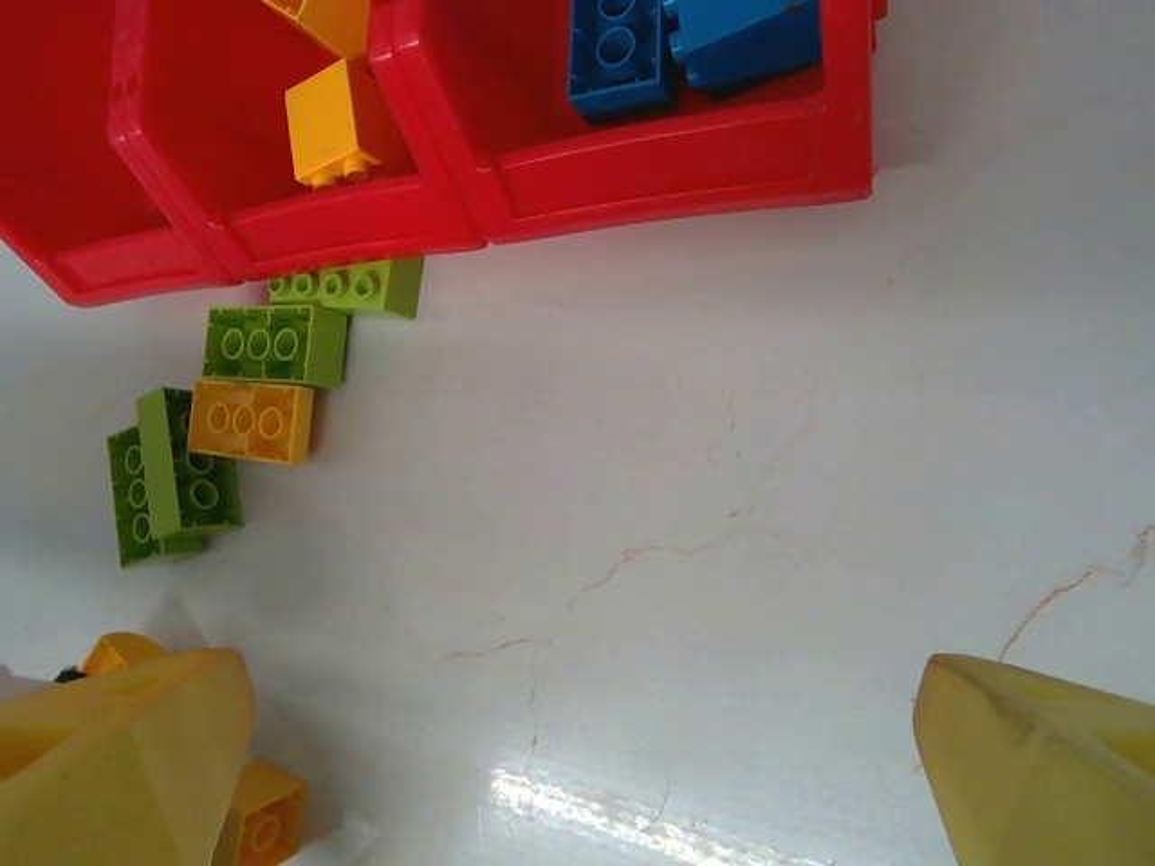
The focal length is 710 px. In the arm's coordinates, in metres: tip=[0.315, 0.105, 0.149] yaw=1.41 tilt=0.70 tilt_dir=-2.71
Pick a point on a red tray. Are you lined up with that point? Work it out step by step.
Red tray: pixel (668, 172)
Where the gripper would land if it went straight down: (772, 582)
Offset right in the picture ≈ -0.019 m
Offset up in the picture ≈ 0.117 m
Picture right, in the arm's axes = (cos(yaw), sin(yaw)) = (cos(1.41), sin(1.41)) = (0.160, 0.987)
Picture up, in the arm's axes = (-sin(yaw), cos(yaw)) = (-0.987, 0.160)
Move = offset right × picture right + offset up × picture up = -0.019 × (0.160, 0.987) + 0.117 × (-0.987, 0.160) = (-0.119, 0.000) m
New position = tip + move = (0.315, 0.105) + (-0.119, 0.000) = (0.196, 0.105) m
Length of the move = √((-0.119)² + 0.000²) = 0.119 m
Lined up (within 0.02 m)? 0.119 ≥ 0.02, so no
